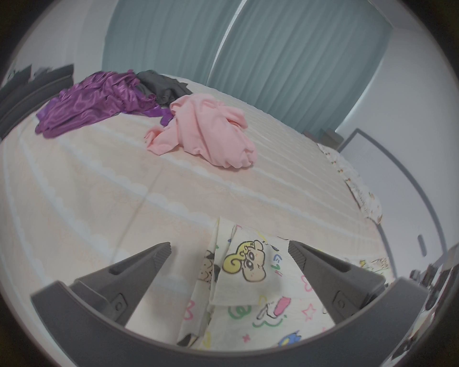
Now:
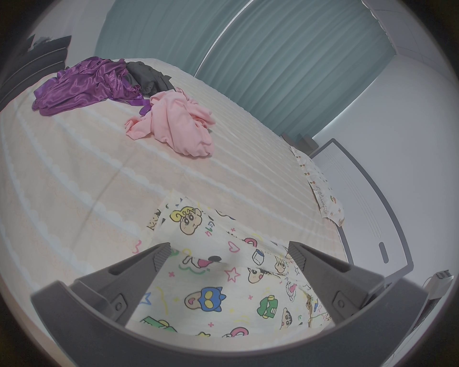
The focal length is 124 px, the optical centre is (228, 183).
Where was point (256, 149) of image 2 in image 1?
[290, 151]
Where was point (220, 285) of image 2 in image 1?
[297, 329]
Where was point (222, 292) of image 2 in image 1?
[298, 333]
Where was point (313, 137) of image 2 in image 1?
[335, 131]
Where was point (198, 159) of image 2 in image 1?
[241, 170]
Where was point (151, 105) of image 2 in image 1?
[173, 112]
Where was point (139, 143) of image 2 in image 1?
[166, 158]
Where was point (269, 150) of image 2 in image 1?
[301, 151]
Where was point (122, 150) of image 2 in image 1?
[145, 169]
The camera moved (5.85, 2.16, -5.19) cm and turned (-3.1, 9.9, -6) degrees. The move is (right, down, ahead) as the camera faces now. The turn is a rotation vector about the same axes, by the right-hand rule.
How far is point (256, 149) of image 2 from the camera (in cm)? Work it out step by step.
Same point in image 1: (290, 151)
Lens distortion: too large to triangulate
Depth ≈ 55.7 cm
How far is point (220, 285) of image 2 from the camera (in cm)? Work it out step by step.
Same point in image 1: (297, 329)
Lens distortion: too large to triangulate
Depth ≈ 14.5 cm
